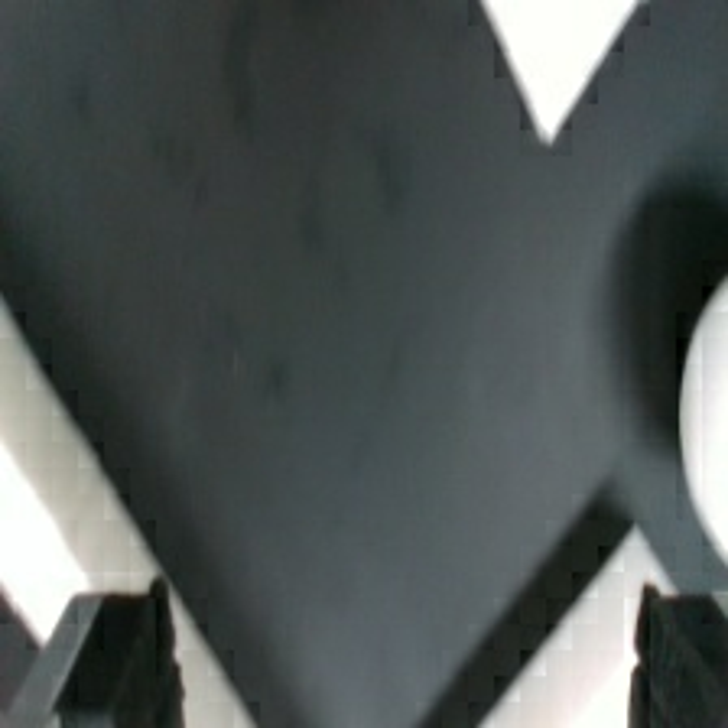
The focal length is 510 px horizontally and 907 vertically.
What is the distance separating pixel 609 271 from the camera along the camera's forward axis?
7.62 inches

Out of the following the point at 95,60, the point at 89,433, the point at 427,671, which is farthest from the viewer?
the point at 427,671

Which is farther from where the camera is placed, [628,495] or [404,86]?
[628,495]

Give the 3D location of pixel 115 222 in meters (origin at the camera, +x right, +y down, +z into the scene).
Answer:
(-0.091, -0.027, 0.184)

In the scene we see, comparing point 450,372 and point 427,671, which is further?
point 427,671

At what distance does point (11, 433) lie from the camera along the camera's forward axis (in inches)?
6.51

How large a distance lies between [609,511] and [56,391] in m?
0.22

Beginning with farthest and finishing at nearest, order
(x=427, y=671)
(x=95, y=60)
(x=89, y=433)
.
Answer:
(x=427, y=671)
(x=89, y=433)
(x=95, y=60)

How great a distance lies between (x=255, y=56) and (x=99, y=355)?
8.6 centimetres

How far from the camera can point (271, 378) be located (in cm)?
19.6

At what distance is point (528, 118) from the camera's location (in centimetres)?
18.3

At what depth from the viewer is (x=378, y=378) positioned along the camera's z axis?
197mm

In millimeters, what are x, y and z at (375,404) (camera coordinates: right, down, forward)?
(2, 10, 199)

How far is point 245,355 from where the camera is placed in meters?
0.19

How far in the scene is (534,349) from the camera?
19.7 centimetres

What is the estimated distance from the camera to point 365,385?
7.77 inches

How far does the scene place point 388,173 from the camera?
0.606 ft

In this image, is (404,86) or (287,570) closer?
(404,86)

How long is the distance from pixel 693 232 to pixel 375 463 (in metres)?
0.13

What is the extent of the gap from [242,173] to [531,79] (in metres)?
0.10

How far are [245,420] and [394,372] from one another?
0.06m

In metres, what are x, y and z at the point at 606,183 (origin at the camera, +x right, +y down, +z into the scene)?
(0.087, -0.036, 0.188)
